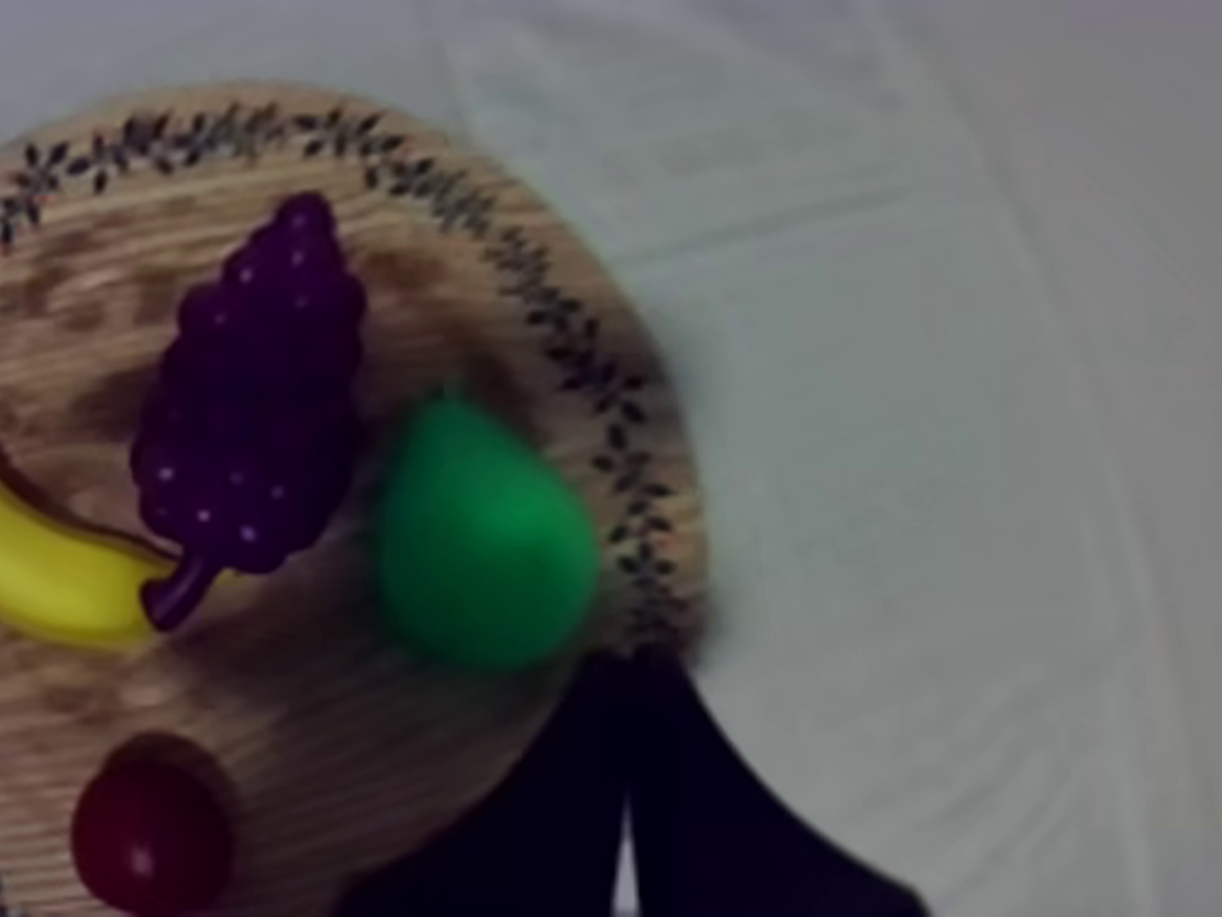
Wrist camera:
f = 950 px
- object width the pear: 6.2 cm
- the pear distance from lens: 23.5 cm
